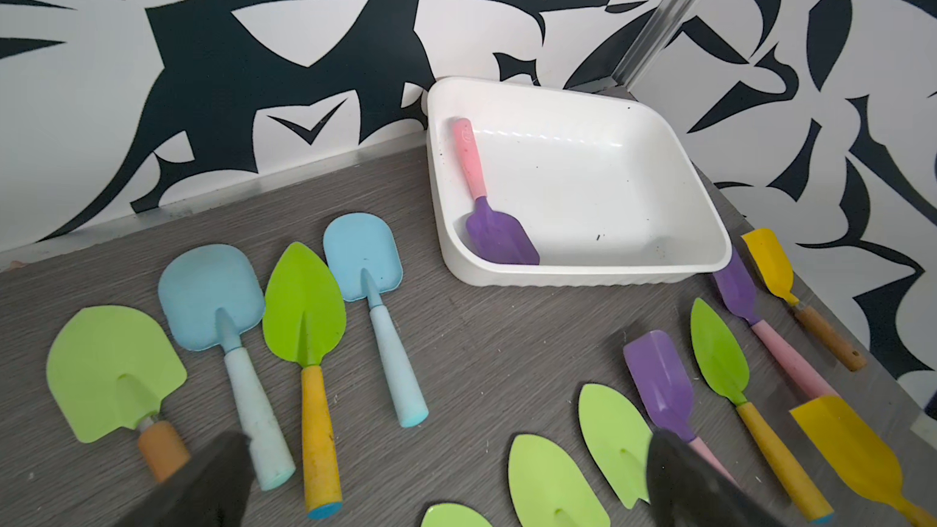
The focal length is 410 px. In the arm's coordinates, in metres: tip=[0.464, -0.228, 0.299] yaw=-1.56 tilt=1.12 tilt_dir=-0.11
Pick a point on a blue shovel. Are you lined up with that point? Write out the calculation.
Blue shovel: at (363, 261)
Spot straight below the gripper: (351, 520)
Gap right in the image ≈ -0.014 m (measured parallel to the ground, though from here the point appears right of the landing spot)
Gap up in the image ≈ 0.200 m
Image right, in the arm's axes = (cos(yaw), sin(yaw)) = (cos(-1.56), sin(-1.56)) = (0.011, -1.000)
Image up, in the arm's axes = (-sin(yaw), cos(yaw)) = (1.000, 0.011)
Move = gap right · image right + gap up · image up = -0.014 · (0.011, -1.000) + 0.200 · (1.000, 0.011) = (0.200, 0.016) m
Target = tip + move = (0.464, -0.228) + (0.200, 0.016) = (0.664, -0.212) m
Distance to move = √(0.200² + 0.016²) = 0.201 m
Lined up (within 0.02 m)? 0.201 ≥ 0.02, so no
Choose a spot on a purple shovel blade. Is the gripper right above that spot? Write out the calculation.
Purple shovel blade: at (651, 355)
Spot straight below the gripper: (351, 520)
Gap right in the image ≈ 0.294 m
Gap up in the image ≈ 0.137 m
Image right, in the arm's axes = (cos(yaw), sin(yaw)) = (cos(-1.56), sin(-1.56)) = (0.011, -1.000)
Image up, in the arm's axes = (-sin(yaw), cos(yaw)) = (1.000, 0.011)
Move = gap right · image right + gap up · image up = 0.294 · (0.011, -1.000) + 0.137 · (1.000, 0.011) = (0.140, -0.292) m
Target = tip + move = (0.464, -0.228) + (0.140, -0.292) = (0.604, -0.520) m
Distance to move = √(0.140² + (-0.292)²) = 0.324 m
Lined up (within 0.02 m)? 0.324 ≥ 0.02, so no
